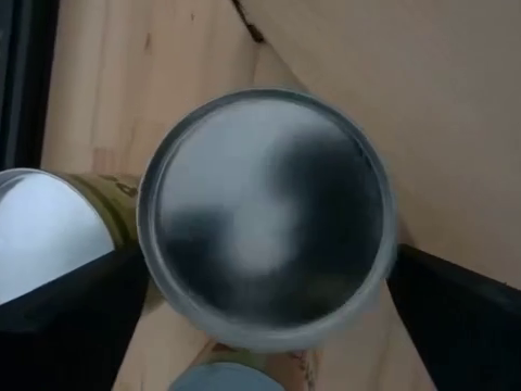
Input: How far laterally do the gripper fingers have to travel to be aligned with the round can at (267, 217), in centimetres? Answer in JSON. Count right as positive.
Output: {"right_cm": -0.4}
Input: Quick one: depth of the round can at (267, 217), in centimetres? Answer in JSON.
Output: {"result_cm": 9.1}
